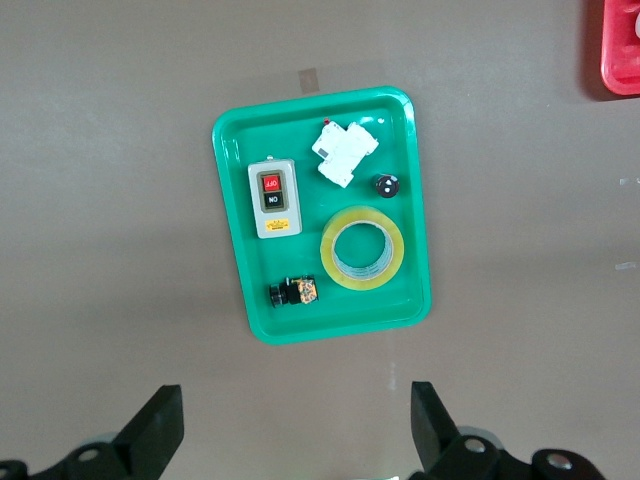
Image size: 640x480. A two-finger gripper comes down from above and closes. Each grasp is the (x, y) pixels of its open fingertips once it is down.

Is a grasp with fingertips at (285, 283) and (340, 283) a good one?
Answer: No

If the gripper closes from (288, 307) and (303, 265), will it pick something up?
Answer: Yes

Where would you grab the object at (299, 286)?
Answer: [[290, 268], [298, 304]]

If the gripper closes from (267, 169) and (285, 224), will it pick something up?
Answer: No

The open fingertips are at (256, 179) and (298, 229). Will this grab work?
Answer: No

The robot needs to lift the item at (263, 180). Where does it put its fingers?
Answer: [[248, 200], [305, 194]]

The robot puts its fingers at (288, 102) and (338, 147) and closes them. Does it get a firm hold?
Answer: No

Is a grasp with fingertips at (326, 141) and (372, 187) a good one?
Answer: No

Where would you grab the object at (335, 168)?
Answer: [[318, 175], [358, 121]]

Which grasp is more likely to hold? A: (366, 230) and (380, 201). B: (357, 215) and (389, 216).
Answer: A

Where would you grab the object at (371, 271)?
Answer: [[317, 265], [343, 252]]

